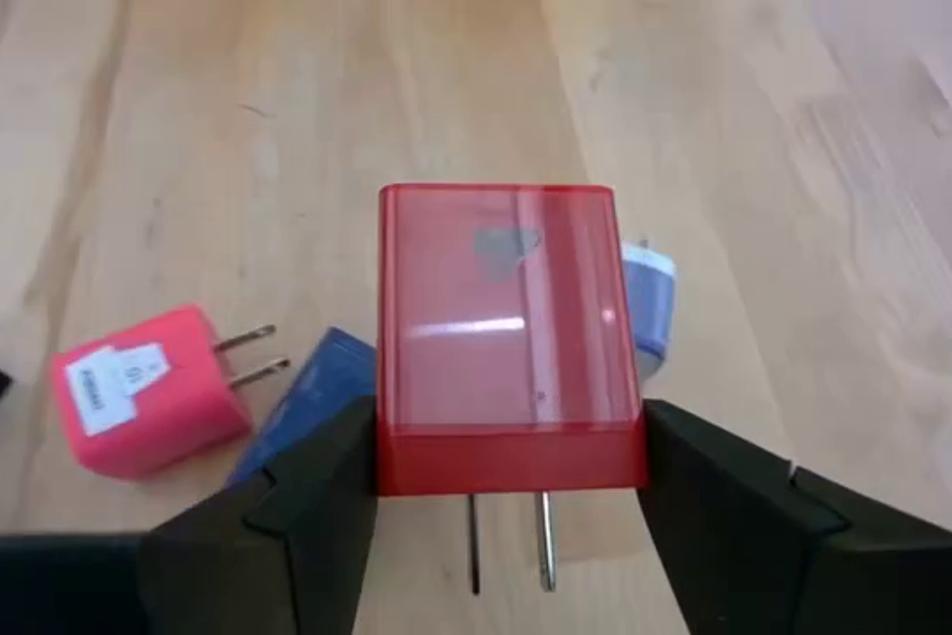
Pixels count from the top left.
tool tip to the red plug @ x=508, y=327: 2.1 centimetres
